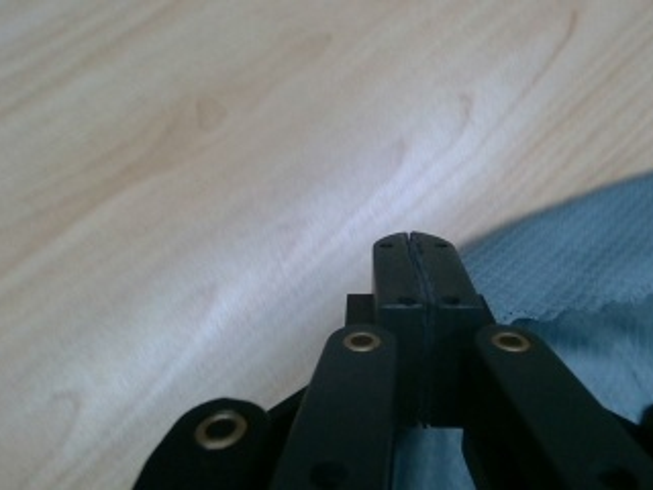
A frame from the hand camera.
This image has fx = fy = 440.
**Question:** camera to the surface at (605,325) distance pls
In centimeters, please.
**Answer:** Somewhere near 11.2 centimeters.

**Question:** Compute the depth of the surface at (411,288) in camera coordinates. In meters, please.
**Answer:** Estimated at 0.086 meters.

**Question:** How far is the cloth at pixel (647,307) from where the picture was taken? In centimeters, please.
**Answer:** The camera is 11.3 centimeters from the cloth at pixel (647,307).

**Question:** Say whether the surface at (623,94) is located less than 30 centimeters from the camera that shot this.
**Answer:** Yes

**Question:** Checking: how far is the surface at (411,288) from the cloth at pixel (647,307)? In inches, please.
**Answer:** That's roughly 3.0 inches.

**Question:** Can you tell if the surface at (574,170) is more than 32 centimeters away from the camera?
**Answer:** No

